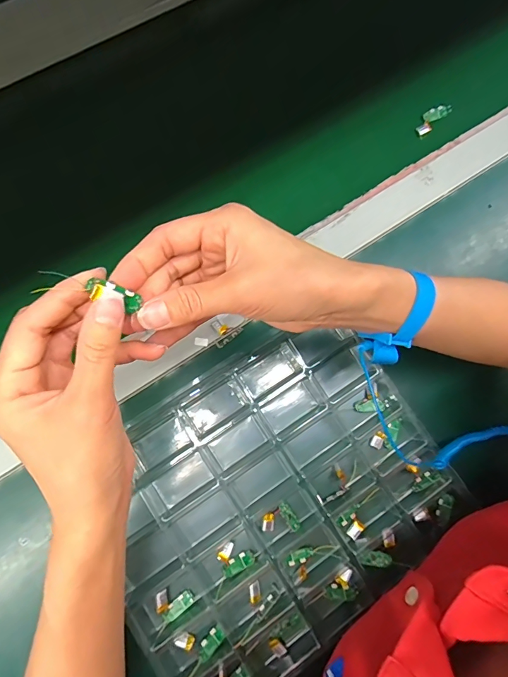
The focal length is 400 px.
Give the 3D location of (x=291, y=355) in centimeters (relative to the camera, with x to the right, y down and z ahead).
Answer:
(3.3, 1.5, 35.9)

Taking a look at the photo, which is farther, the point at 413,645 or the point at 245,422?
the point at 245,422

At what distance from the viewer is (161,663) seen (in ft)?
1.032

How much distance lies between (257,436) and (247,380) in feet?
0.169

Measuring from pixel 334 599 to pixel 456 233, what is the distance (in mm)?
371

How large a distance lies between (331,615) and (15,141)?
593mm

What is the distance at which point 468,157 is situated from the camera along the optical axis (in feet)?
1.426

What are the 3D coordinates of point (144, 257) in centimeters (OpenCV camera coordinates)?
(-6.0, -4.5, 21.9)

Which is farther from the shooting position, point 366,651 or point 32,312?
point 366,651

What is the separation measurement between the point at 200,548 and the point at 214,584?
32 millimetres

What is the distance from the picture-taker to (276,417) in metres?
0.371

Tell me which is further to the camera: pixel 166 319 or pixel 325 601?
pixel 325 601

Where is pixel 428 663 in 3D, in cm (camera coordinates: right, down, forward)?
(8.8, 16.4, 20.1)

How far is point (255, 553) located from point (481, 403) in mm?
256

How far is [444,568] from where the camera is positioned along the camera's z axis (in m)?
0.274

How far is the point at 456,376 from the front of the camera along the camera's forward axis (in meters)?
0.394

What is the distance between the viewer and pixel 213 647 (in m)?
0.327

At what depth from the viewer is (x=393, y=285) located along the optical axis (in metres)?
0.248

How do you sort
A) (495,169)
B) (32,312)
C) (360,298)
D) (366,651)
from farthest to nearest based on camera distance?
(495,169) > (366,651) > (360,298) > (32,312)

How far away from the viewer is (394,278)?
0.819ft

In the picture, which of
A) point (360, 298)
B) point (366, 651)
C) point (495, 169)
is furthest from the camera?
point (495, 169)

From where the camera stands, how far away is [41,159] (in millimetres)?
486

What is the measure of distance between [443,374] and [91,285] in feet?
1.103
